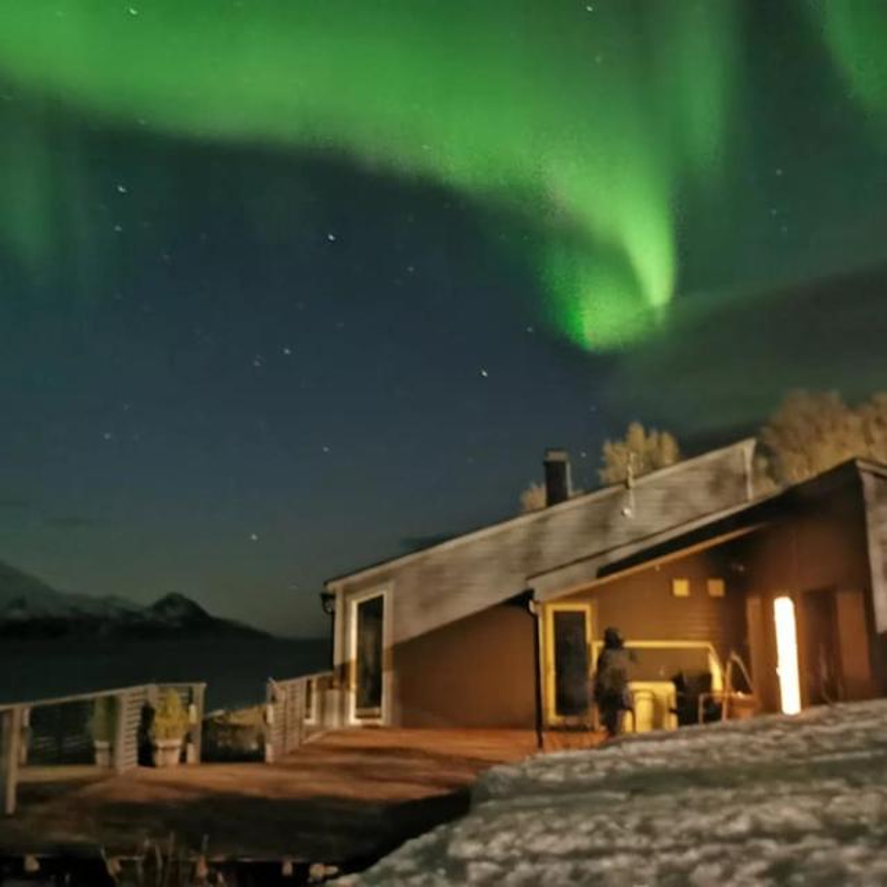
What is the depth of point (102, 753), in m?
13.52
